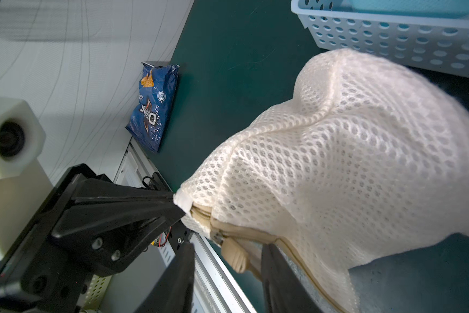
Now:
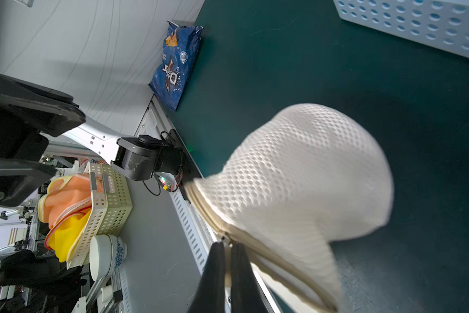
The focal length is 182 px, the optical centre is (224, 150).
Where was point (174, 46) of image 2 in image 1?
[151, 86]
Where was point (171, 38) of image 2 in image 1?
[147, 79]
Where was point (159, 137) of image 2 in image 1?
[141, 183]
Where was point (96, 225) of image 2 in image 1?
hidden
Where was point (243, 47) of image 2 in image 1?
[222, 82]
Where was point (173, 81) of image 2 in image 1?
[152, 122]
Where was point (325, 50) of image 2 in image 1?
hidden
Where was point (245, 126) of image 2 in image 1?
hidden
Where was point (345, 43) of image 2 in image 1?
hidden
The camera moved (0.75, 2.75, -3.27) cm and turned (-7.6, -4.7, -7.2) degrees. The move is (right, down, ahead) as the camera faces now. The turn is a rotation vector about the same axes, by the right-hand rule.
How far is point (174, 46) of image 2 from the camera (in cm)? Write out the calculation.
Match in image 1: (151, 86)
Lens distortion: small, but non-square pixels can throw off triangulation
Depth ≈ 50.5 cm
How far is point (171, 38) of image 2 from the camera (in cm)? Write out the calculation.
Match in image 1: (147, 79)
Lens distortion: small, but non-square pixels can throw off triangulation
Depth ≈ 51.8 cm
